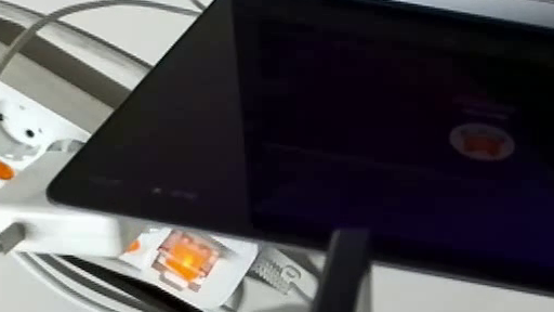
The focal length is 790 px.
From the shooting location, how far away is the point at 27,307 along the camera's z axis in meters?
0.635

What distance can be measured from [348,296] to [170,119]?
0.734 feet

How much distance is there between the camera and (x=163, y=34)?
50.0cm

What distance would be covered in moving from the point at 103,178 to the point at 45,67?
24.7cm

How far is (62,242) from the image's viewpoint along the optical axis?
428 millimetres

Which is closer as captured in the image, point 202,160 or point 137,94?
point 202,160

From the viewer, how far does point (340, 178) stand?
309mm

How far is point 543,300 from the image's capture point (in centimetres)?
50.8

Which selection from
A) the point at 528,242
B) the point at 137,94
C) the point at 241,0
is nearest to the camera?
the point at 528,242

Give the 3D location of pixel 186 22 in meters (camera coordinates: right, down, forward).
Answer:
(-0.051, -0.079, 0.492)

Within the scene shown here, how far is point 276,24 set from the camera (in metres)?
0.421

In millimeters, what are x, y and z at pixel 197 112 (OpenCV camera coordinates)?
(-32, -18, 348)

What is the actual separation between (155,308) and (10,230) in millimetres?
199

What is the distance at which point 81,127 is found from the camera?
1.611 ft

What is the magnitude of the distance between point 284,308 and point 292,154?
10.35 inches

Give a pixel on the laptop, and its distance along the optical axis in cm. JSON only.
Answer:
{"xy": [488, 140], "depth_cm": 33.5}

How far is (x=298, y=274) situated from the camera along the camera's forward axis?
0.528 metres

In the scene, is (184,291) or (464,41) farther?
(184,291)
